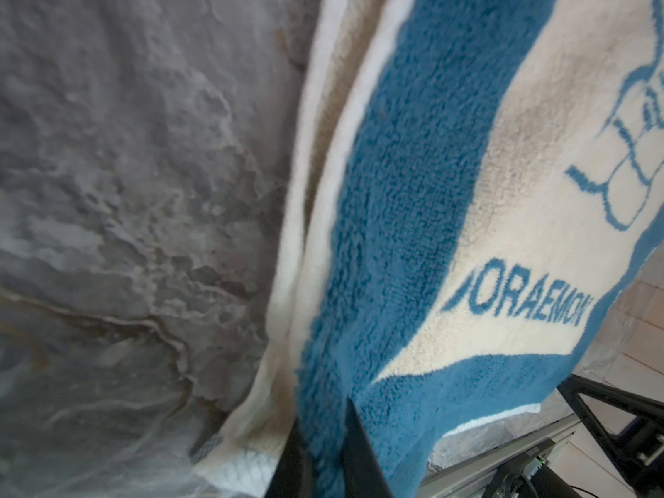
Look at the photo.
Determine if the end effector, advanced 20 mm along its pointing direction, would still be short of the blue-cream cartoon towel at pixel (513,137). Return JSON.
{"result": true}
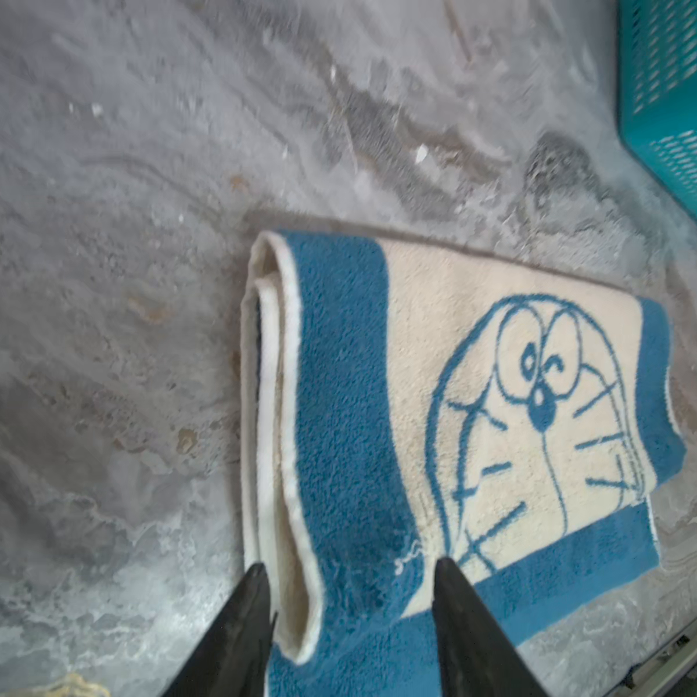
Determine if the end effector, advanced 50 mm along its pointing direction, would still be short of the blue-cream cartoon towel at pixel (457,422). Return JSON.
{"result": true}
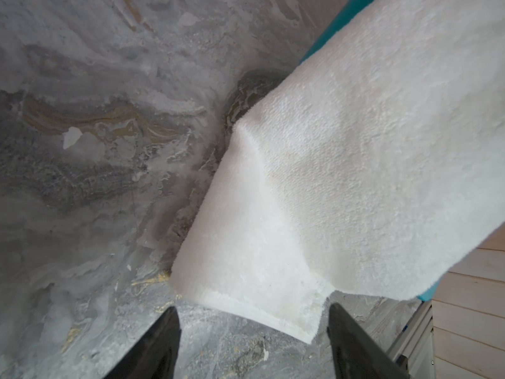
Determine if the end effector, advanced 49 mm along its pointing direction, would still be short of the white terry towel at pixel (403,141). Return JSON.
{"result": true}
